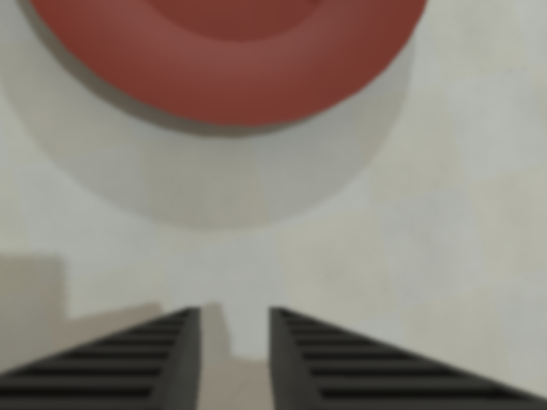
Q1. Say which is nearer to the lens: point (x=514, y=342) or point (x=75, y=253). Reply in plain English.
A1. Point (x=514, y=342) and point (x=75, y=253) differ in depth, and the closer of them is point (x=75, y=253).

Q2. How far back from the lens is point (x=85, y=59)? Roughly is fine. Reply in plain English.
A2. Along the camera's viewing axis, point (x=85, y=59) is 125 millimetres out.

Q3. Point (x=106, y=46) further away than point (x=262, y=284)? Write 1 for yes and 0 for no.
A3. 0

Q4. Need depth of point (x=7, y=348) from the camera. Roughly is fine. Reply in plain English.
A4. The distance between the camera and point (x=7, y=348) comes out to 123 millimetres.

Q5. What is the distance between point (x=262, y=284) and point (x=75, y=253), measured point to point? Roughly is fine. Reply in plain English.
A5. The vector from point (x=262, y=284) to point (x=75, y=253) has a length of 71 millimetres.

